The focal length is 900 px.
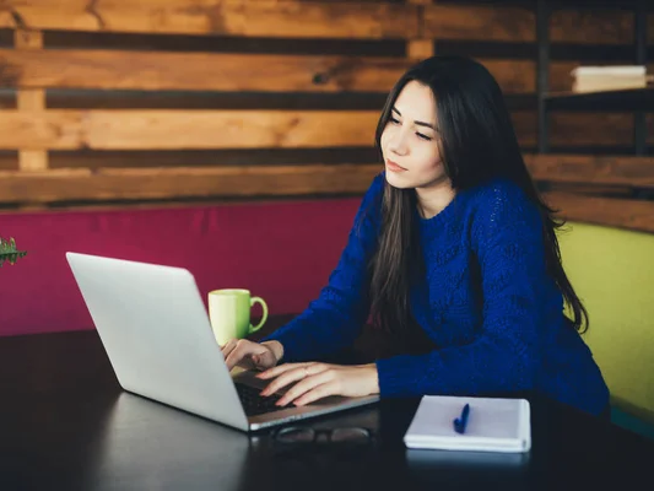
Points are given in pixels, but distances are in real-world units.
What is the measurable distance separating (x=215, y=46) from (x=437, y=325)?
1.68 m

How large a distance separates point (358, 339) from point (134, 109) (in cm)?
148

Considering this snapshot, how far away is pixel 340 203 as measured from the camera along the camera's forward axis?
2471 mm

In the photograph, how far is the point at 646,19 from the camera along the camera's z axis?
3.36 m

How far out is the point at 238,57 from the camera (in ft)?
9.11

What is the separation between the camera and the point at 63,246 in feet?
7.24

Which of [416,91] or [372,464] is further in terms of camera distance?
[416,91]

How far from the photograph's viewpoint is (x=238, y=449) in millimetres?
1028

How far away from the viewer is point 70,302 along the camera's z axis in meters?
2.21

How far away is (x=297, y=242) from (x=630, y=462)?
1.53m

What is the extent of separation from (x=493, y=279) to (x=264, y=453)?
1.95 ft

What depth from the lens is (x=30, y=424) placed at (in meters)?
1.14

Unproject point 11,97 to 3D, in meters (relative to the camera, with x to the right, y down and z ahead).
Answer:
(-1.03, -0.48, 2.92)

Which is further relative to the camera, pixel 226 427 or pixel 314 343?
pixel 314 343

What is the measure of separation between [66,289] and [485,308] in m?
1.16

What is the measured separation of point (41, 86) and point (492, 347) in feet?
5.66

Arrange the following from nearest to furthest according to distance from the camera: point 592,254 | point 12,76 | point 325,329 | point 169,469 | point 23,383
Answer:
point 169,469 → point 23,383 → point 325,329 → point 592,254 → point 12,76

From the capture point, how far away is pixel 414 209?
1754 millimetres

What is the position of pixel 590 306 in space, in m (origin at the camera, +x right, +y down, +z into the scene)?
(0.63, 0.14, 2.13)

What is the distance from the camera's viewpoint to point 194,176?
2.75m

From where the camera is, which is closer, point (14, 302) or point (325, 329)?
point (325, 329)

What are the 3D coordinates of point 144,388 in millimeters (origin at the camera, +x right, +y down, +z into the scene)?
(-255, 200, 1253)

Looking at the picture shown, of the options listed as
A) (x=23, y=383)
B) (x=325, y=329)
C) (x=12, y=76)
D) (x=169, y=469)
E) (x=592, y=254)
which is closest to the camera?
(x=169, y=469)
